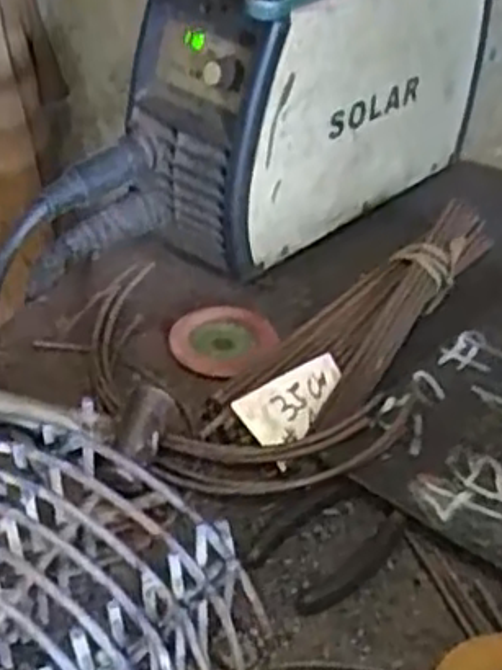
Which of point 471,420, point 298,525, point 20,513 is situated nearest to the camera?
point 20,513

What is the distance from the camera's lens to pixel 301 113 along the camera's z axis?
2.459 ft

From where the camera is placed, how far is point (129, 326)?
2.453 feet

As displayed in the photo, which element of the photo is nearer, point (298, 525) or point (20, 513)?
point (20, 513)

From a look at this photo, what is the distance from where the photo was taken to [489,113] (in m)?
1.029

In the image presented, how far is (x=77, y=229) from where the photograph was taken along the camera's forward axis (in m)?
0.781

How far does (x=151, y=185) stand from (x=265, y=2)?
0.616ft

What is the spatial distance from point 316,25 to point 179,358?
269mm

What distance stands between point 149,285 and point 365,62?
0.254 m

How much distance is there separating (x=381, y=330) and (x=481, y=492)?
0.552 ft

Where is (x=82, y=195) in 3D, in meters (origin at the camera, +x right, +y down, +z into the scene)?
(-0.130, -0.107, 0.734)

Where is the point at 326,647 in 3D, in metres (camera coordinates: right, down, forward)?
(0.042, 0.177, 0.533)

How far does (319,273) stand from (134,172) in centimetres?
19.7

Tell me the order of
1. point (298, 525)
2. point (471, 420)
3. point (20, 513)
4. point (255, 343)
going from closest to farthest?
1. point (20, 513)
2. point (298, 525)
3. point (471, 420)
4. point (255, 343)

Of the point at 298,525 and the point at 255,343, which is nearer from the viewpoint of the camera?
the point at 298,525

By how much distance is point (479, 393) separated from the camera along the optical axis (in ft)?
2.272

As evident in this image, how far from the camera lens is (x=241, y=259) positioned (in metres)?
0.793

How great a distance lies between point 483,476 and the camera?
0.620 meters

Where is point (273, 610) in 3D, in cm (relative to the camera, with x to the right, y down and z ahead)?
(1.3, 16.2, 55.4)

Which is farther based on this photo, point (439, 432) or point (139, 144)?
point (139, 144)

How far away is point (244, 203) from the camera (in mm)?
746

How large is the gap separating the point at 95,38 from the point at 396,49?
565mm

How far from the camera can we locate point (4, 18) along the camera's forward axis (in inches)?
43.55
